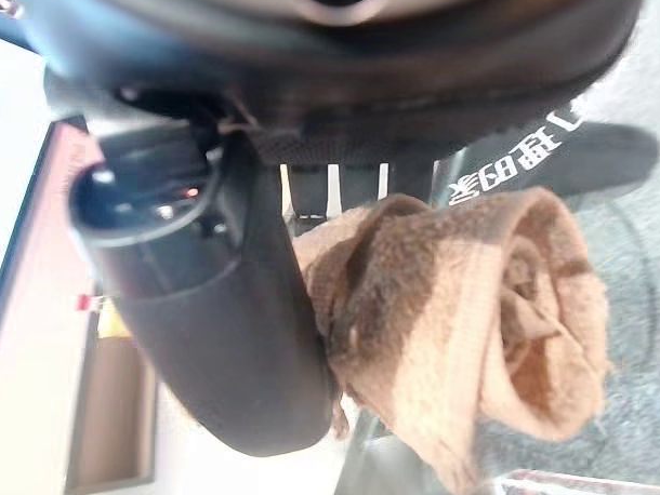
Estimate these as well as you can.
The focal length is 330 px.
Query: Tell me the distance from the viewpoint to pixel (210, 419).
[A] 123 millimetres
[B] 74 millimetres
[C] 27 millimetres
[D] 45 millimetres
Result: B
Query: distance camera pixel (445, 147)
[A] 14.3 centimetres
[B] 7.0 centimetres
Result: B
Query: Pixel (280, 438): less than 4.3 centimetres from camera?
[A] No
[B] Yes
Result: A
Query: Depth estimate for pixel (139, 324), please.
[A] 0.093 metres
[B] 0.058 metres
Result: B
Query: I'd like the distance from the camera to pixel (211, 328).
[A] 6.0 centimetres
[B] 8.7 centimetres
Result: A
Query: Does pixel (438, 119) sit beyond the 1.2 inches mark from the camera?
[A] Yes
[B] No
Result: A
